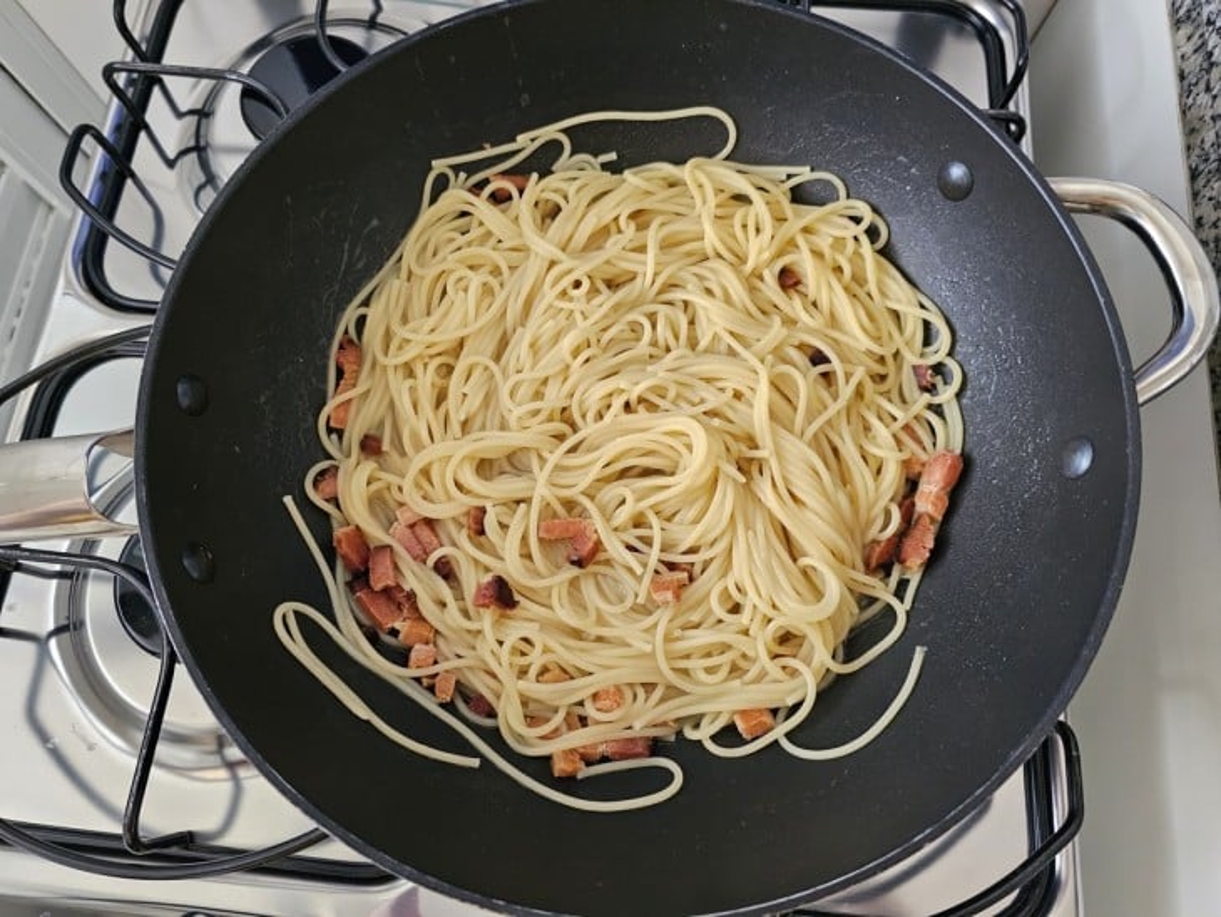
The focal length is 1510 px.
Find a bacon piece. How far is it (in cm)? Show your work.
Position in the image: (929, 509)
Edge pixels: (909, 569), (949, 452)
Size in the image = √((949 − 909)² + (569 − 452)²) = 124 px
Actual size ≈ 3.8 cm
Depth = focal length × actual size ÷ size in the image = 1510 × 3.8 ÷ 124 = 46.3 cm
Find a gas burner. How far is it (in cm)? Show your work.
Position in the image: (131, 663)
Edge pixels: (74, 543), (188, 773)
Size in the image = √((188 − 74)² + (773 − 543)²) = 257 px
Actual size ≈ 8.0 cm
Depth = focal length × actual size ÷ size in the image = 1510 × 8.0 ÷ 257 = 47.0 cm
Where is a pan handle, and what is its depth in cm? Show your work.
Position in the image: (1173, 268)
Edge pixels: (1118, 183), (1198, 362)
Size in the image = √((1198 − 1118)² + (362 − 183)²) = 196 px
Actual size ≈ 5.5 cm
Depth = focal length × actual size ÷ size in the image = 1510 × 5.5 ÷ 196 = 42.4 cm
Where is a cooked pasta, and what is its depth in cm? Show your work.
Position in the image: (628, 455)
Edge pixels: (357, 712), (878, 220)
Size in the image = √((878 − 357)² + (712 − 220)²) = 717 px
Actual size ≈ 22.5 cm
Depth = focal length × actual size ÷ size in the image = 1510 × 22.5 ÷ 717 = 47.4 cm
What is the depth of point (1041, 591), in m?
0.435
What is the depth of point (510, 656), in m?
0.457
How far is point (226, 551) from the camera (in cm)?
43.8
